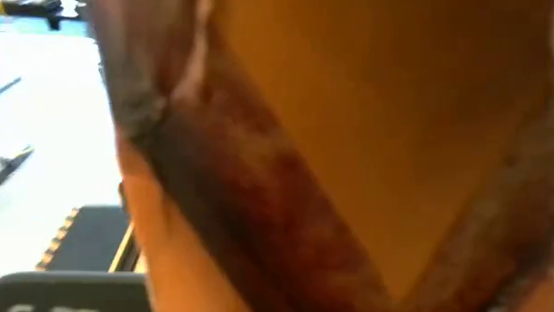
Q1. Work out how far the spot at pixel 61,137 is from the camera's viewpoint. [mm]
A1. Roughly 2085 mm.

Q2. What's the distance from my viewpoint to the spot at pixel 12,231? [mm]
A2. Approximately 1477 mm.

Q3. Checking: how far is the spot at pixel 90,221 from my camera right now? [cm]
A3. Somewhere near 144.6 cm.

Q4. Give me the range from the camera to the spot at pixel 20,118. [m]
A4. The spot at pixel 20,118 sits about 2.205 m away.

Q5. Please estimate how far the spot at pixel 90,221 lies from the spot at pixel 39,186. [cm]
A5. About 55.6 cm apart.

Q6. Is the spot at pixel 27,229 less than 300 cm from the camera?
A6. yes

